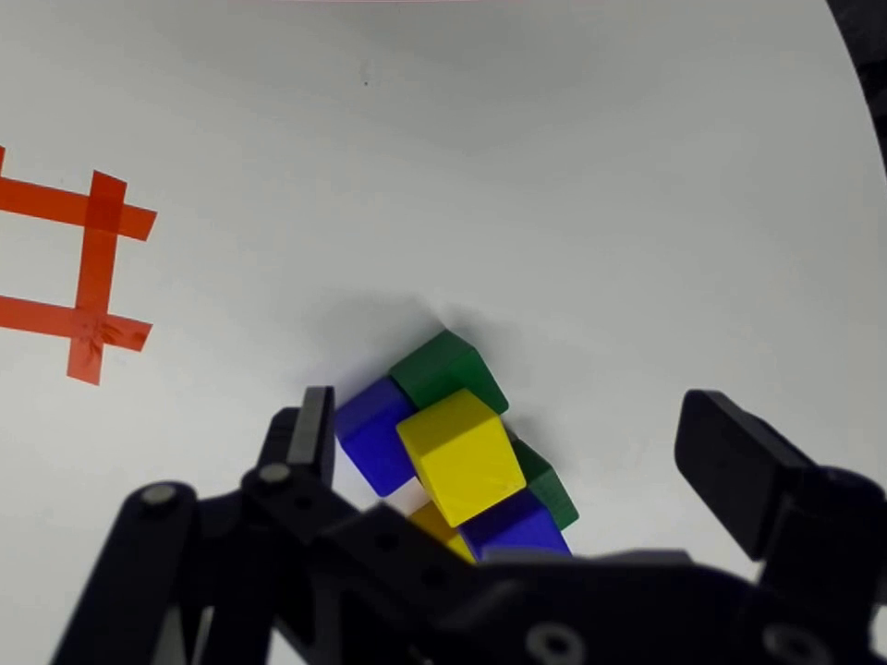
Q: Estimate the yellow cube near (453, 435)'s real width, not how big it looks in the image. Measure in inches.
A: Roughly 2.1 in.
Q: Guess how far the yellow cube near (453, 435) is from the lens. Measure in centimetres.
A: Roughly 33.8 cm.
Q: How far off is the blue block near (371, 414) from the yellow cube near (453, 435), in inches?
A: Roughly 2.4 in.
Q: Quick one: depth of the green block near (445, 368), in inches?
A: Roughly 15.0 in.
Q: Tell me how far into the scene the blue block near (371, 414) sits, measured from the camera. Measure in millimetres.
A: Roughly 380 mm.
